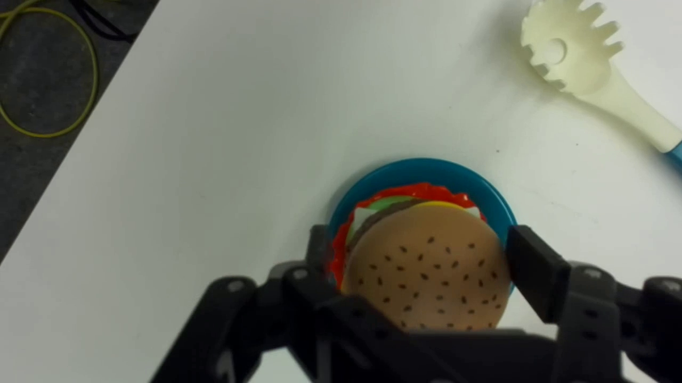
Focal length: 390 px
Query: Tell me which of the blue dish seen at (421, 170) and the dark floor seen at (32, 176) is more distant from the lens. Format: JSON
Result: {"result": "dark floor"}
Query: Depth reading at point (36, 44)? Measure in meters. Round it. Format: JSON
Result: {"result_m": 1.05}
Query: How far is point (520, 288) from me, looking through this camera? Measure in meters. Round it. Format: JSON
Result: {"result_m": 0.15}
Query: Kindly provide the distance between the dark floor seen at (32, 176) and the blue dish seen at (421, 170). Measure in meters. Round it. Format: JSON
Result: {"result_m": 1.29}
